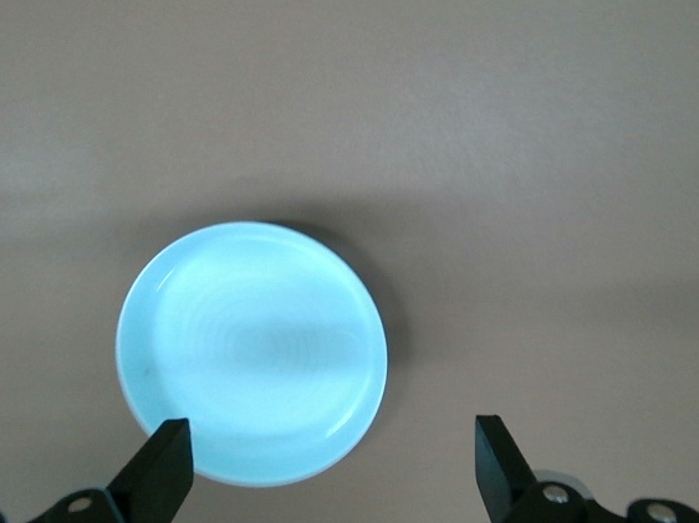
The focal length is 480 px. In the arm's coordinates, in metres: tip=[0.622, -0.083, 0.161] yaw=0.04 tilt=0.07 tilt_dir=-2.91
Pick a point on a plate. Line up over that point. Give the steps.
Plate: pixel (253, 353)
Going straight down, the gripper lands at: (363, 308)
Gap right in the image ~ -0.079 m
Gap up in the image ~ -0.035 m
Image right, in the arm's axes = (cos(yaw), sin(yaw)) = (cos(0.04), sin(0.04)) = (0.999, 0.040)
Image up, in the arm's axes = (-sin(yaw), cos(yaw)) = (-0.040, 0.999)
Move = gap right * image right + gap up * image up = -0.079 * (0.999, 0.040) + (-0.035) * (-0.040, 0.999) = (-0.078, -0.038) m
New position = tip + move = (0.622, -0.083) + (-0.078, -0.038) = (0.544, -0.121) m
Length of the move = sqrt((-0.078)**2 + (-0.038)**2) = 0.087 m
Lined up already (within 0.02 m)? 0.087 >= 0.02, so no
